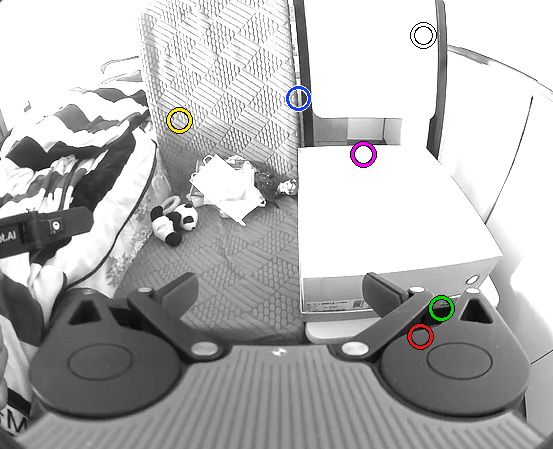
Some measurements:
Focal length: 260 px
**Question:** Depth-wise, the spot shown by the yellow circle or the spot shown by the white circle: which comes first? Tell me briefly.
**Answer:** The spot shown by the white circle is nearer the lens.

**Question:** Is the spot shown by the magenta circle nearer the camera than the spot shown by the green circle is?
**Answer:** No.

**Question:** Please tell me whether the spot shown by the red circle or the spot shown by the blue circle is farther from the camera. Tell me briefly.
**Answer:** I'd go with the spot shown by the blue circle.

